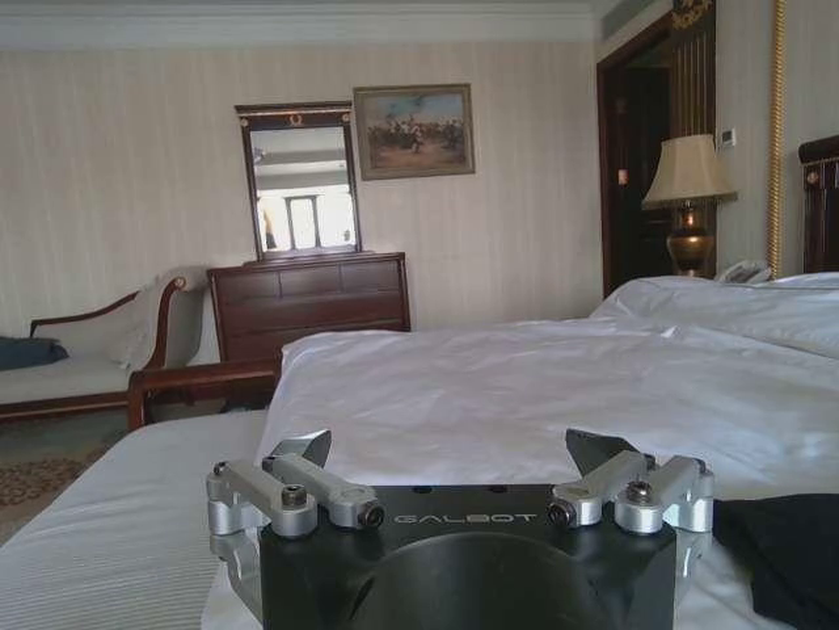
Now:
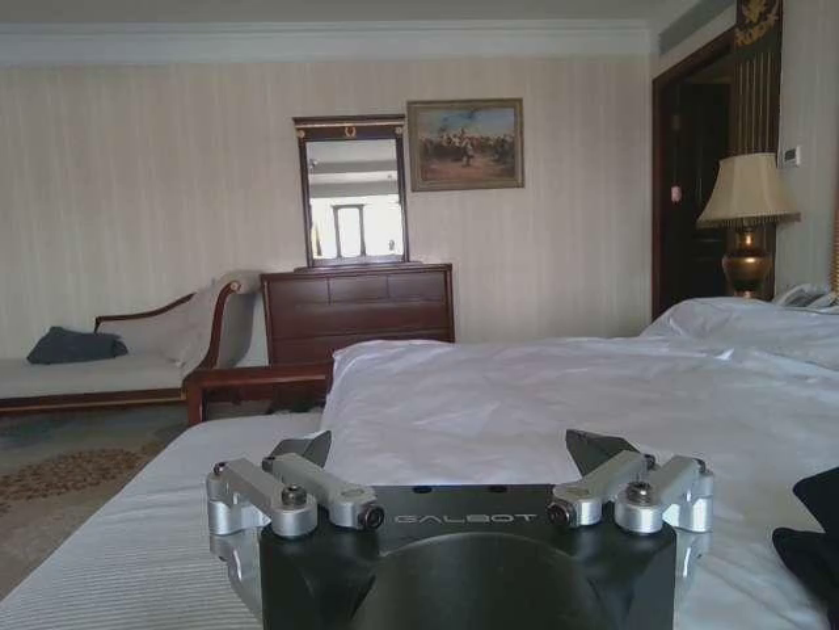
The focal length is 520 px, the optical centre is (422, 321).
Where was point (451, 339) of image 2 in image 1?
[406, 328]
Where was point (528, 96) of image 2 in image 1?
[476, 81]
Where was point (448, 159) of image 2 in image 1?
[398, 146]
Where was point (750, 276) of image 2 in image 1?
[694, 255]
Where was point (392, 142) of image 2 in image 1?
[340, 130]
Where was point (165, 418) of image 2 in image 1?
[110, 423]
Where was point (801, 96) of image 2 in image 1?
[735, 79]
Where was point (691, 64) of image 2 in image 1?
[632, 49]
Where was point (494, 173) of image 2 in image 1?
[445, 160]
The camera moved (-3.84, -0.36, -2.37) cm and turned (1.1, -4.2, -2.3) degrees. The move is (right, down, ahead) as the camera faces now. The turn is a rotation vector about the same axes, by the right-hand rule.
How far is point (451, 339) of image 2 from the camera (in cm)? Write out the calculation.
In image 1: (406, 328)
Lens distortion: small
With the camera's turn undone = (406, 328) rotated by (-1.1, 4.2, 2.3) degrees = (444, 338)
Shift in x = 444 - 451 = -7 px, too small to triangulate
Depth by eye ≈ 325.4 cm
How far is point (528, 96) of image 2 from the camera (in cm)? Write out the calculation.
In image 1: (476, 81)
Lens distortion: small
With the camera's turn undone = (476, 81) rotated by (-1.1, 4.2, 2.3) degrees = (524, 94)
Shift in x = 524 - 528 = -4 px, too small to triangulate
Depth by eye ≈ 359.8 cm
